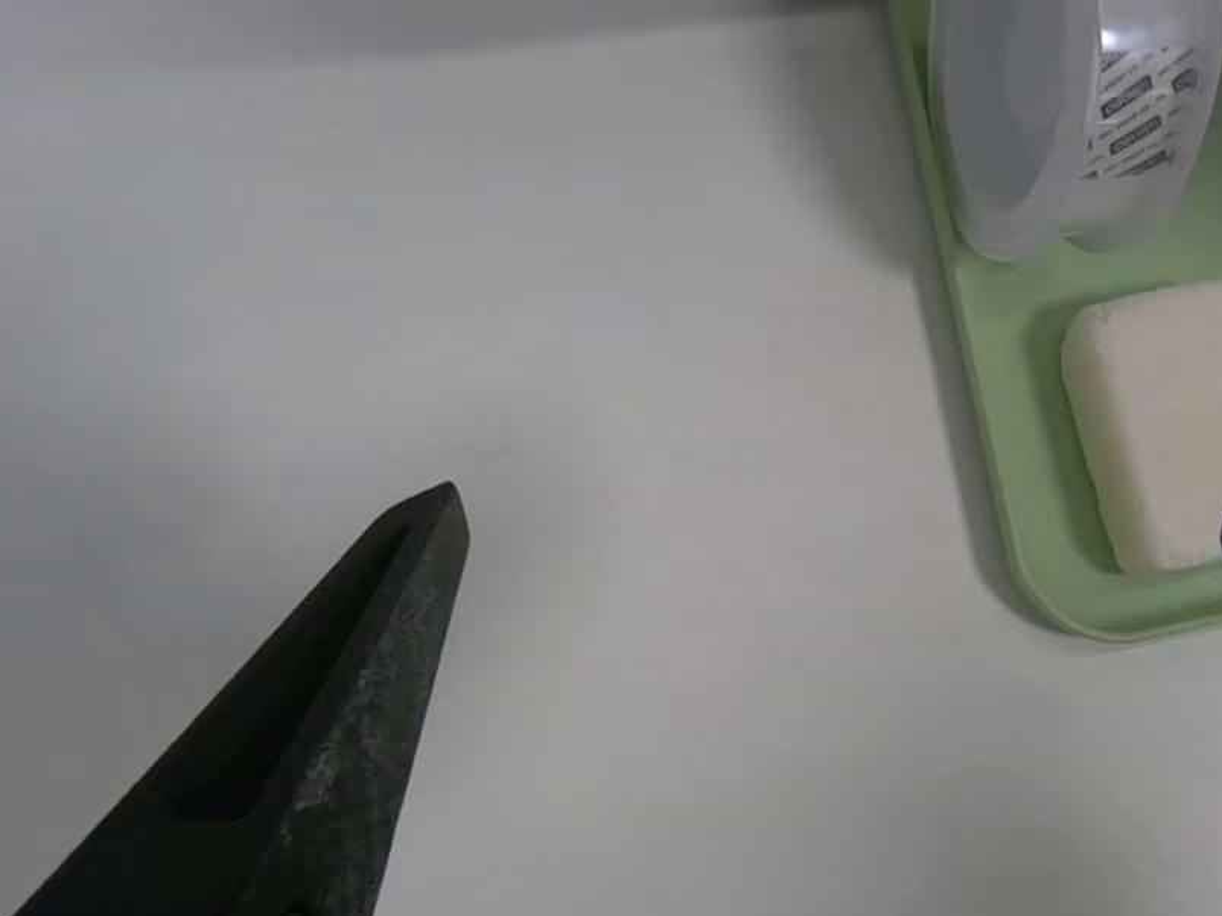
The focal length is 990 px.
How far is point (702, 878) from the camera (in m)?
0.289
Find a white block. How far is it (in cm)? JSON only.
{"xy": [1183, 413], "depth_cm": 29.4}
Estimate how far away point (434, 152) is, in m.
0.306
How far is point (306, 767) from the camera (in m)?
0.077
